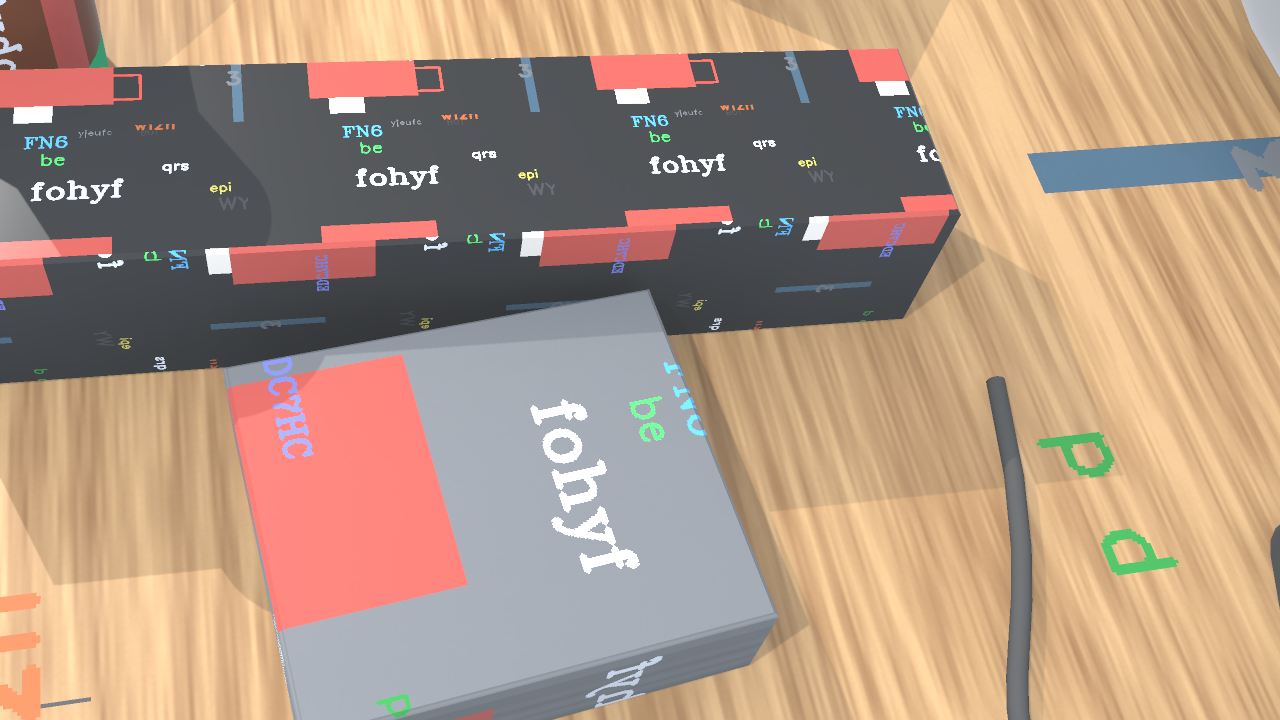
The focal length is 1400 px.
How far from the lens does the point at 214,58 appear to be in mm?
316

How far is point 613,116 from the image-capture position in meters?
0.274

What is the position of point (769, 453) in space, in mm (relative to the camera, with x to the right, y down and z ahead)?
(26, 19, 283)

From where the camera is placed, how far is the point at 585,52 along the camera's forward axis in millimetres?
335

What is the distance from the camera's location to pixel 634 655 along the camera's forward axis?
0.755 ft

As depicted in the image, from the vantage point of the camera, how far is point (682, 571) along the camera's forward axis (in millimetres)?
239

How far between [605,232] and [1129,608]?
127mm

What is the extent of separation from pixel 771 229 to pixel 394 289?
7.2cm

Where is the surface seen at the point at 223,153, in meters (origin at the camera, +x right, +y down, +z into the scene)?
(-0.075, -0.037, 0.254)

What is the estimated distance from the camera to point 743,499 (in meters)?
0.276

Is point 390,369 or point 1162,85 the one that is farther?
point 1162,85

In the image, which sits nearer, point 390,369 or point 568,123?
point 390,369

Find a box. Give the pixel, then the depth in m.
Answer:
[493,519], 0.238 m

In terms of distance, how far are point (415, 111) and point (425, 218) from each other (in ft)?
0.084

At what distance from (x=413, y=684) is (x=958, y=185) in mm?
181

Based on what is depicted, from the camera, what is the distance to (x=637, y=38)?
0.340 metres

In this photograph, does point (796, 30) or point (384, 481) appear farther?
point (796, 30)

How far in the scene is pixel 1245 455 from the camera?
11.87 inches
